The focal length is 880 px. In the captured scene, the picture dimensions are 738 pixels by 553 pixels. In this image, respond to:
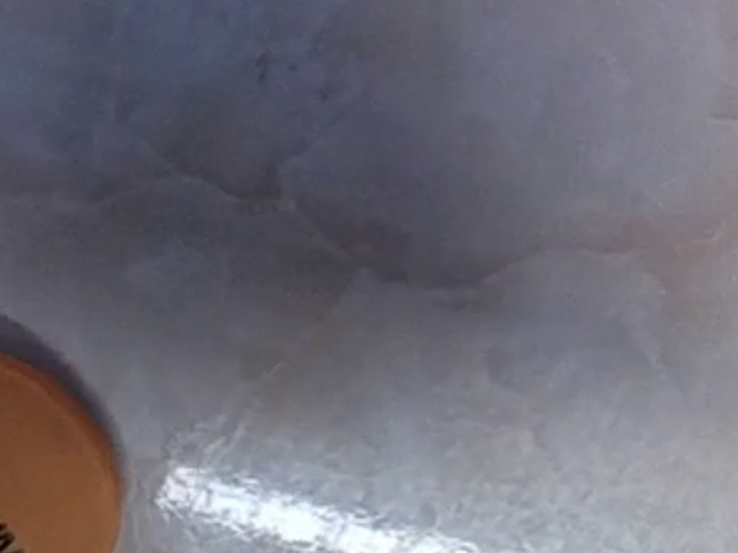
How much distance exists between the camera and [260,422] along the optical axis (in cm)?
13.5

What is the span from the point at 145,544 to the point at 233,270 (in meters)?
0.050

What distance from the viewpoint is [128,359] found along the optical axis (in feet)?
0.431

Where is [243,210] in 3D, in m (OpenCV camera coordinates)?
(-0.018, -0.010, 0.127)

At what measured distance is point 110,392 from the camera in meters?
0.132

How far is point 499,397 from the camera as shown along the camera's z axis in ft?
0.453

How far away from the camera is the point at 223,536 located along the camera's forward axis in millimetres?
140

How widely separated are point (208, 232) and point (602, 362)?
65 millimetres

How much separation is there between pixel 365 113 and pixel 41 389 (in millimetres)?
64

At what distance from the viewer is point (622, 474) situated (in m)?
0.143

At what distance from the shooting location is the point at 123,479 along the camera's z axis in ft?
0.446

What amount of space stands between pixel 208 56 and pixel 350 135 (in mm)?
24

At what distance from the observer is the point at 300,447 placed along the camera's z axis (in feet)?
0.450

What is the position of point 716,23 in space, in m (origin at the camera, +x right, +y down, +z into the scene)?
(0.055, -0.039, 0.127)

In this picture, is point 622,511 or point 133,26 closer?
point 133,26

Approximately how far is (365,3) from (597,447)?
0.080m

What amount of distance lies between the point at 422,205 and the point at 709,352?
5.5cm

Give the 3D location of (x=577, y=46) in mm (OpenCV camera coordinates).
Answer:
(31, -34, 126)

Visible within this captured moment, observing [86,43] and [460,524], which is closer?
[86,43]

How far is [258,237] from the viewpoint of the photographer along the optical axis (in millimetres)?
129

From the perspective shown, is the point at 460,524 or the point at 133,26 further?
the point at 460,524
